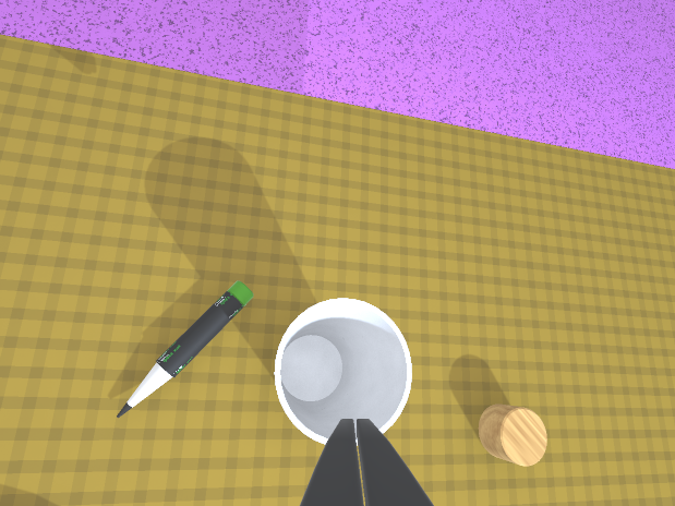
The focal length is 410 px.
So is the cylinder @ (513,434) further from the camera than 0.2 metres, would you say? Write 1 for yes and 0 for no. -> 1
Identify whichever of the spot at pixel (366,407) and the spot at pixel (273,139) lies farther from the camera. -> The spot at pixel (273,139).
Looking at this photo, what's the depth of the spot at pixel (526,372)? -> Approx. 0.351 metres.
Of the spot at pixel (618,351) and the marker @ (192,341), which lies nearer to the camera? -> The marker @ (192,341).
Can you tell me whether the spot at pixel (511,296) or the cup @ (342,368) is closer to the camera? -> The cup @ (342,368).
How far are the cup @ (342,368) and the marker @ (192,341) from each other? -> Approx. 0.110 metres.
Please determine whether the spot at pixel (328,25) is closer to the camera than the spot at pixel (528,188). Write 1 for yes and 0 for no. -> 0
